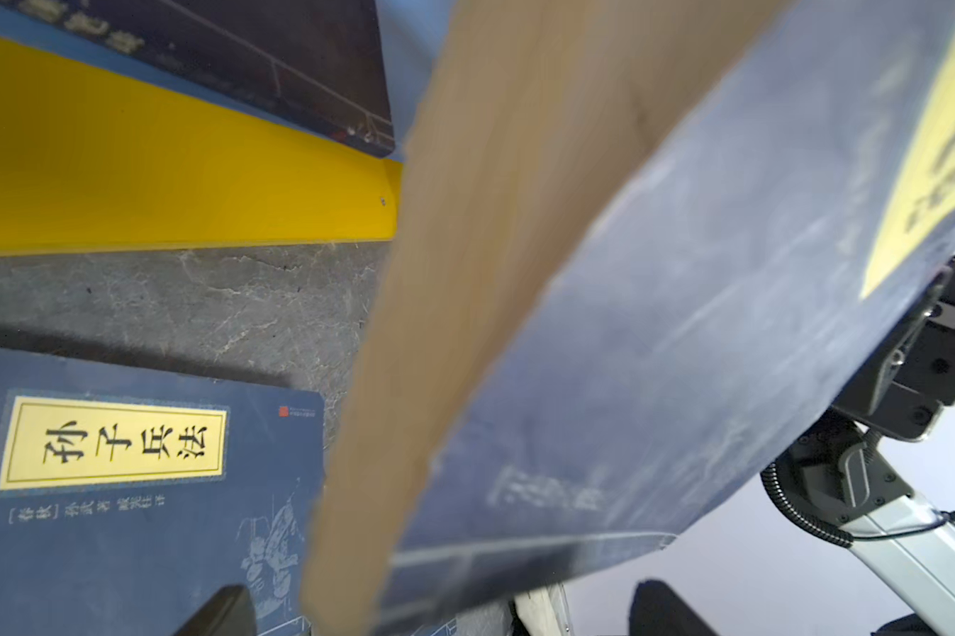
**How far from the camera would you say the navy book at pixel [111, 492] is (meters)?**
0.196

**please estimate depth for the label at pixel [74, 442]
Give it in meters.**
0.185

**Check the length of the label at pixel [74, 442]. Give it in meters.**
0.090

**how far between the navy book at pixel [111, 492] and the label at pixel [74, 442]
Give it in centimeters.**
2.5

